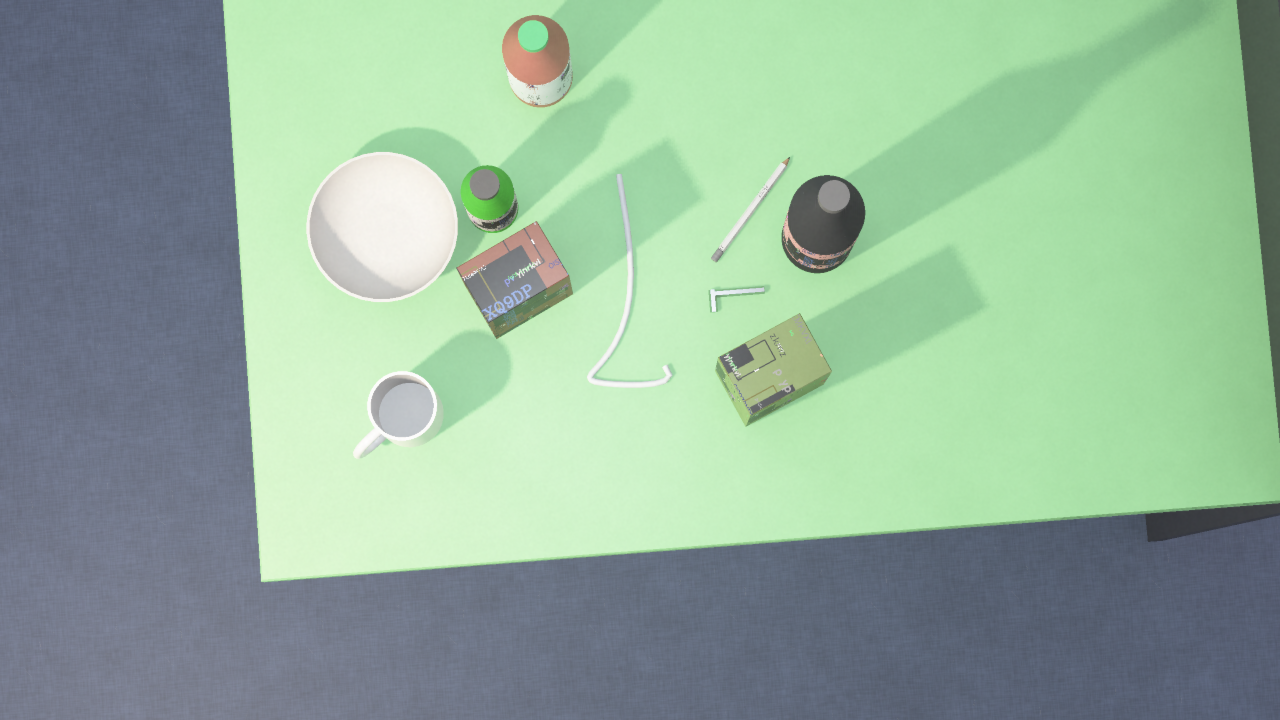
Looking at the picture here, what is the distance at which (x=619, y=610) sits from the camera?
4.087 metres

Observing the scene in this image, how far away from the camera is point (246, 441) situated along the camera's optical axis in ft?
13.486

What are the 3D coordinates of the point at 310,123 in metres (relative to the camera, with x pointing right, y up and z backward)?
(-0.350, 0.251, -3.245)

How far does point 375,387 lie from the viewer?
311.3cm

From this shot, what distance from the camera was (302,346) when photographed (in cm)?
322.2

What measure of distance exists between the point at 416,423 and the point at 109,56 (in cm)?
117.2

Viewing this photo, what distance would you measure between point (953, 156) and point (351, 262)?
2.123ft

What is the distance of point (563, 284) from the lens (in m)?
3.106

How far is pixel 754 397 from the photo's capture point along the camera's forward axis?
10.046ft

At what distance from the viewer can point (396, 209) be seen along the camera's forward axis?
3.232 metres

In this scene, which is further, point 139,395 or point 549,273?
point 139,395

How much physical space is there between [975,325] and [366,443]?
25.71 inches

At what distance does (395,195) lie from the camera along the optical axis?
3232mm

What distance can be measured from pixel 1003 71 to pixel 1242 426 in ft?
1.483

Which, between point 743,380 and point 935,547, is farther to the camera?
point 935,547

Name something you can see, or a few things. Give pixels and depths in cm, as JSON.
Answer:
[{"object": "pencil", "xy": [750, 210], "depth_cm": 322.7}]

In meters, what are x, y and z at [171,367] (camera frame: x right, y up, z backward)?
(-0.632, -0.010, -4.120)

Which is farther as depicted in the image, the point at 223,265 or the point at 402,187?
the point at 223,265
